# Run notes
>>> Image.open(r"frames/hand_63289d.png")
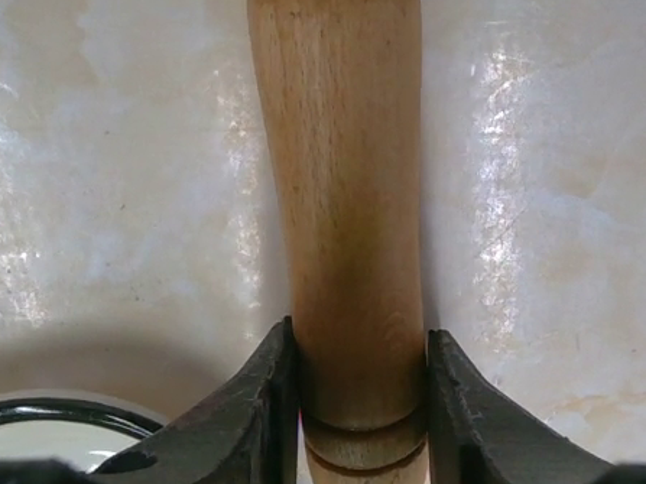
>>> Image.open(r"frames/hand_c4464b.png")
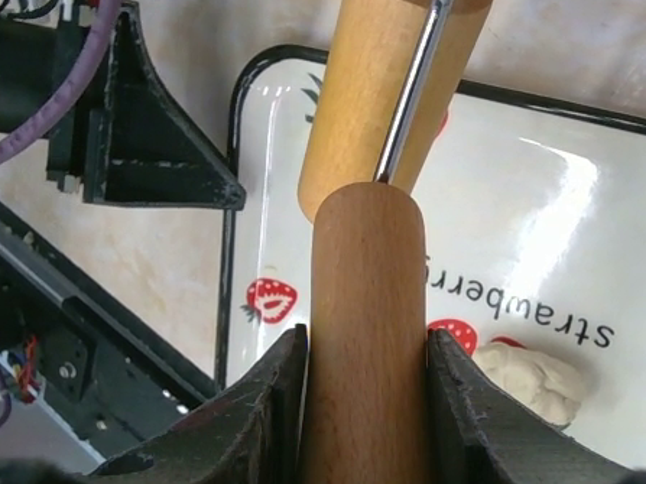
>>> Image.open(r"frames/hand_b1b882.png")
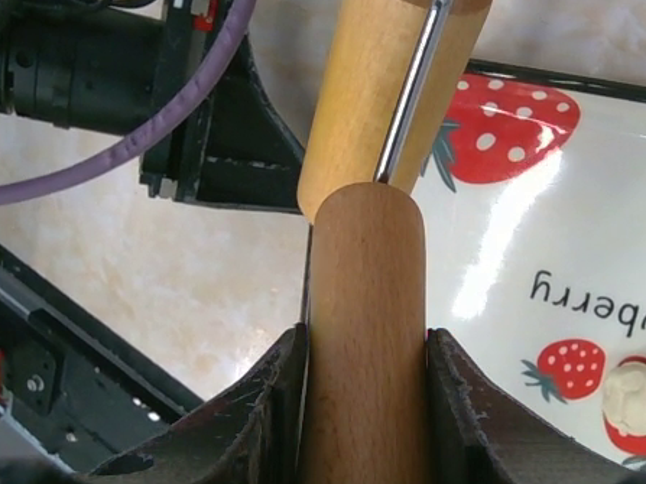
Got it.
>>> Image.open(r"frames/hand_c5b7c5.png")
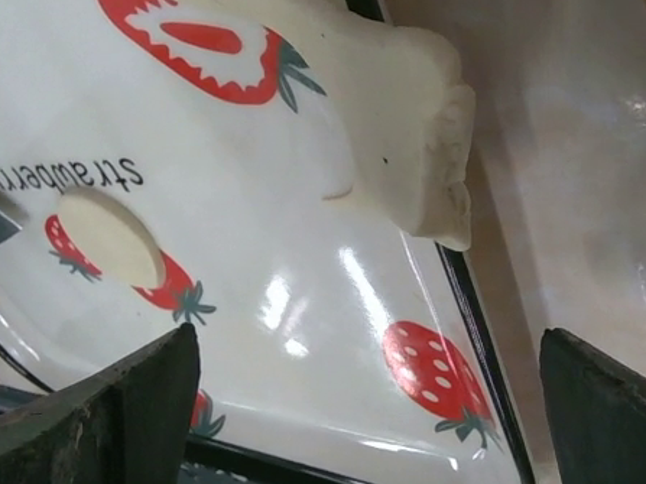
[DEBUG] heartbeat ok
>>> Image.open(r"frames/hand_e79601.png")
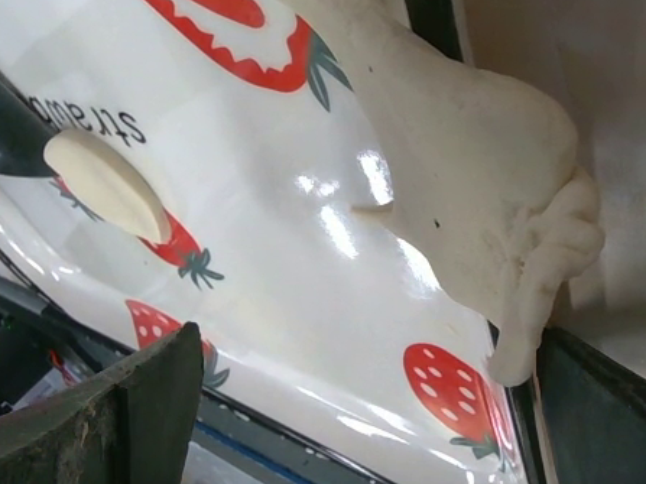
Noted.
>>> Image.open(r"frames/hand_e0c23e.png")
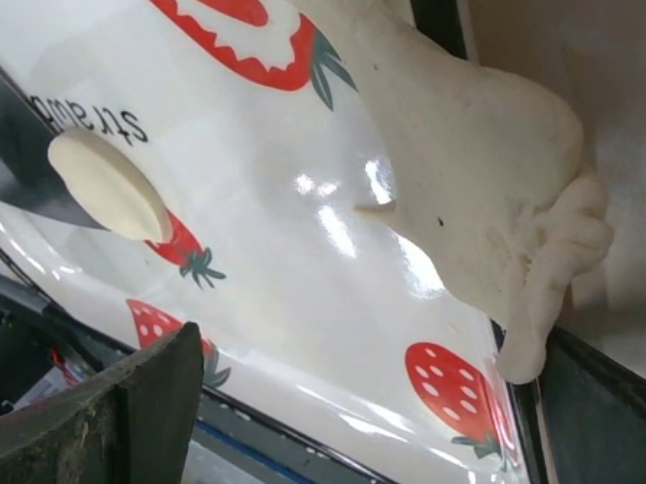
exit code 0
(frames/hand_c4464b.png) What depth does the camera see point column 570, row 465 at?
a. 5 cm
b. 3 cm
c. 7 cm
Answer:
c.
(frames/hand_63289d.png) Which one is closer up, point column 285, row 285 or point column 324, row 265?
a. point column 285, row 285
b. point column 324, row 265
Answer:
b.
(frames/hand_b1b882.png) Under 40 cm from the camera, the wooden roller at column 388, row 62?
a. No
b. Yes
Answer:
b.
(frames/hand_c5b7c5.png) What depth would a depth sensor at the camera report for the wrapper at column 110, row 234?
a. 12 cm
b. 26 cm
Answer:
b.
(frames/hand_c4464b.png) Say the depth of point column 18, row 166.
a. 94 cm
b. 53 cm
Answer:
b.
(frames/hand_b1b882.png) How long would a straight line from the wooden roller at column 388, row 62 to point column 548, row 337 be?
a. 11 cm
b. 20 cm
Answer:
b.
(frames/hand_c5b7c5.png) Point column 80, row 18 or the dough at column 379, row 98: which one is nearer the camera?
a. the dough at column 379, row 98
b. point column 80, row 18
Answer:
a.
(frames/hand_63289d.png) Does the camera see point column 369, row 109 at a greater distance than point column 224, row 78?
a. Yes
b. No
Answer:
b.
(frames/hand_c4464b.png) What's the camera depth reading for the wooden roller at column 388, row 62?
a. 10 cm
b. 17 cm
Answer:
b.
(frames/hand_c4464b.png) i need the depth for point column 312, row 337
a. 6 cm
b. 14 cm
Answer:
b.
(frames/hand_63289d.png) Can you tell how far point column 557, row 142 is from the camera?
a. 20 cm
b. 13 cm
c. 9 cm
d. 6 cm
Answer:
b.
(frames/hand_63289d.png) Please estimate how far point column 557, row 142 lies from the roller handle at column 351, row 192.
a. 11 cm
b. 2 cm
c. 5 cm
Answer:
c.
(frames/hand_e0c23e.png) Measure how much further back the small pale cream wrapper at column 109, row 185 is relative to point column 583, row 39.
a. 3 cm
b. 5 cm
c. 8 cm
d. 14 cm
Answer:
d.
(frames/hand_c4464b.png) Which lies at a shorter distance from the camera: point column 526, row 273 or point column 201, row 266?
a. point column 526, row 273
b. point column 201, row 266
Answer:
a.
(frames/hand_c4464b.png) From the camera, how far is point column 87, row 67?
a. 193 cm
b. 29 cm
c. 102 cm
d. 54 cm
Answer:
b.
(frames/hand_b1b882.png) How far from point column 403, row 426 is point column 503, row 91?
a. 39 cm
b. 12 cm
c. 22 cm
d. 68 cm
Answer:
c.
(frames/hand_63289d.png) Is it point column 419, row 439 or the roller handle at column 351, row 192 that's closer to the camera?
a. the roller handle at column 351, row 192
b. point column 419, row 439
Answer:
a.
